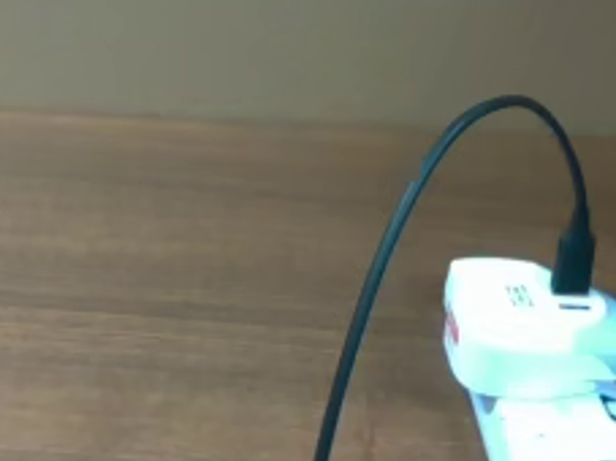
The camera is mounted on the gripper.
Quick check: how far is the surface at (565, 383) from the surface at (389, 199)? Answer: about 211 mm
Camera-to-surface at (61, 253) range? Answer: about 462 mm
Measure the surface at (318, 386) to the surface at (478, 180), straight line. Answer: about 234 mm
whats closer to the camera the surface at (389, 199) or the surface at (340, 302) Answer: the surface at (340, 302)
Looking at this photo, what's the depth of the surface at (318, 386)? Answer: about 391 mm
